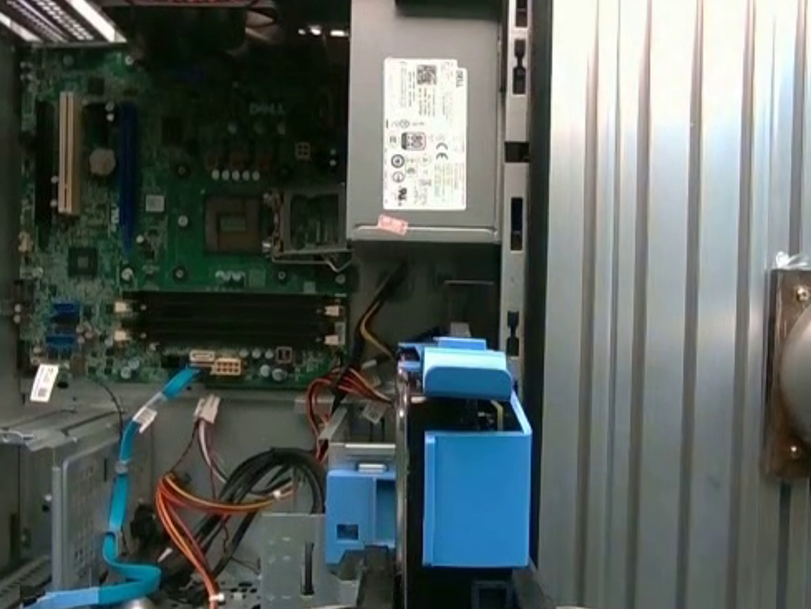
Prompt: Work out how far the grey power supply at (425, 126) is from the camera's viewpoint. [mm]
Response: 335 mm

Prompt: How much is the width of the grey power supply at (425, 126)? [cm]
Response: 7.5 cm

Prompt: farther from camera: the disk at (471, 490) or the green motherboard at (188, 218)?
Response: The green motherboard

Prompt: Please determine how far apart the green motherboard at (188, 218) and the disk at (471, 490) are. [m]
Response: 0.407 m

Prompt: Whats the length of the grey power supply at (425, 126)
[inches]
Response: 4.6 in

